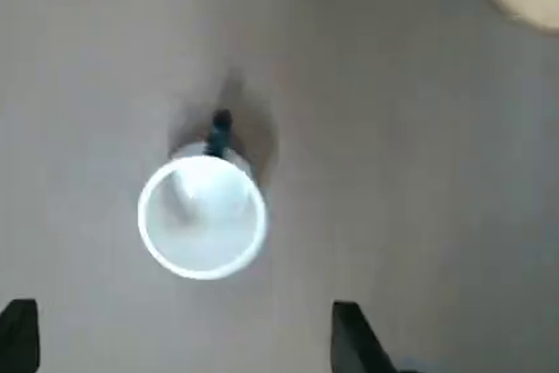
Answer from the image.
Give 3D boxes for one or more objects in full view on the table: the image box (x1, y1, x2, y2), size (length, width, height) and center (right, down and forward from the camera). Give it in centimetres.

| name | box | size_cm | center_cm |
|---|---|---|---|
| white cup | [138, 142, 268, 280] | [9.9, 9.7, 7.8] | [-6.2, 1.4, 41.3] |

